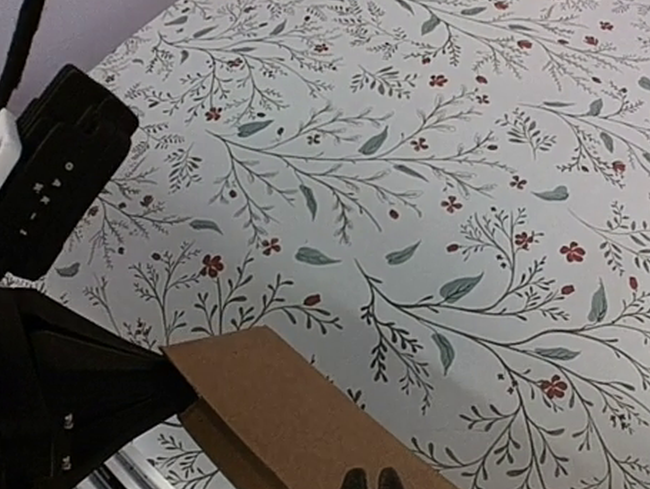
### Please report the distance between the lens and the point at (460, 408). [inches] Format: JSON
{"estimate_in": 10.5}

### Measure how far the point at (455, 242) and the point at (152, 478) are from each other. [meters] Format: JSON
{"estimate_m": 0.256}

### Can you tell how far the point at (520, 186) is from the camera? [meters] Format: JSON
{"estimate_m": 0.337}

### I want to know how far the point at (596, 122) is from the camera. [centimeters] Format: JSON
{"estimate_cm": 35.5}

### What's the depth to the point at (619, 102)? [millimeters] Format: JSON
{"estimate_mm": 361}

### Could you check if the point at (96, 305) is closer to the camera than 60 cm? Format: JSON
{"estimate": true}

